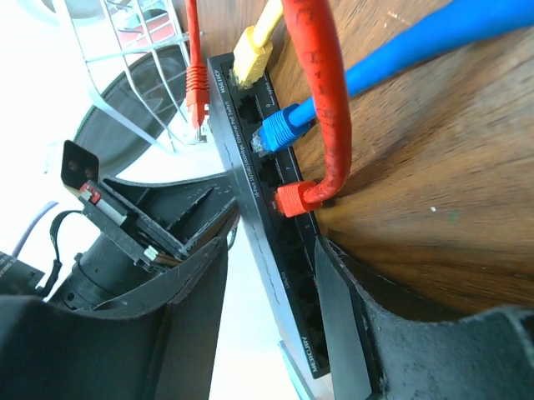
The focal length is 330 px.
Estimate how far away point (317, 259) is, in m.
0.14
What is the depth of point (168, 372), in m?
0.07
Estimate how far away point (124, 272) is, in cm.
23.5
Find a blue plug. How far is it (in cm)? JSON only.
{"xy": [279, 134], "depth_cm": 12.6}
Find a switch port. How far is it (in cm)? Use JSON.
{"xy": [267, 175], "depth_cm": 15.2}
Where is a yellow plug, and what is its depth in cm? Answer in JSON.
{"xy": [251, 54], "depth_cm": 11.9}
